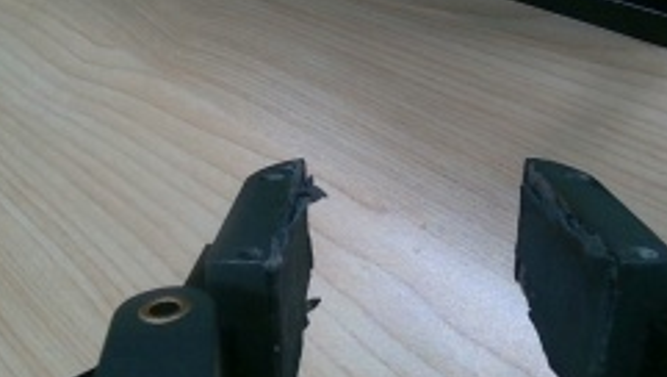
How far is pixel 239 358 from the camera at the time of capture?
0.247ft

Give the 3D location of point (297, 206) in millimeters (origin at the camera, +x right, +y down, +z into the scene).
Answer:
(-5, 3, 91)

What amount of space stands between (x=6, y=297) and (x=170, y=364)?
0.182 metres

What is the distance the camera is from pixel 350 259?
182 millimetres

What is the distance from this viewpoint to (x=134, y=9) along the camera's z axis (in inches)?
11.11

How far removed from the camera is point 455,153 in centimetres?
19.0

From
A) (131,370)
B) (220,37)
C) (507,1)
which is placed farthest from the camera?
(220,37)

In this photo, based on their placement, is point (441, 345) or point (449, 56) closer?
point (441, 345)

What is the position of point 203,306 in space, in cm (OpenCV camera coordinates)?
(-1.5, 1.4, 7.2)

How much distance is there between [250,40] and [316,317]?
124mm

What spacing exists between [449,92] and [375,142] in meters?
0.031

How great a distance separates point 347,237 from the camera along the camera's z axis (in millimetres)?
187

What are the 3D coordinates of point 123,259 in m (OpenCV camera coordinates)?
(-0.071, 0.024, 0.209)

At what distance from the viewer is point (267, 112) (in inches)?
8.82

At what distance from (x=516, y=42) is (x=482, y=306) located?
96mm

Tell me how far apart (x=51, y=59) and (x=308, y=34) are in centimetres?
12.6

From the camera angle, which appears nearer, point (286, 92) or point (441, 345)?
point (441, 345)

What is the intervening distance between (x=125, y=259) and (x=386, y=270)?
9.1 cm

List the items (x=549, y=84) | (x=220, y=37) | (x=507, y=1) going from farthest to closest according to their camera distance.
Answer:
(x=220, y=37)
(x=507, y=1)
(x=549, y=84)

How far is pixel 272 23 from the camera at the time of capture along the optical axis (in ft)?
0.815

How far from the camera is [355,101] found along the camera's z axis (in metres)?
0.214

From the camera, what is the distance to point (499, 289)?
0.537ft

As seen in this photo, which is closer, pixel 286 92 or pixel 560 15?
pixel 560 15
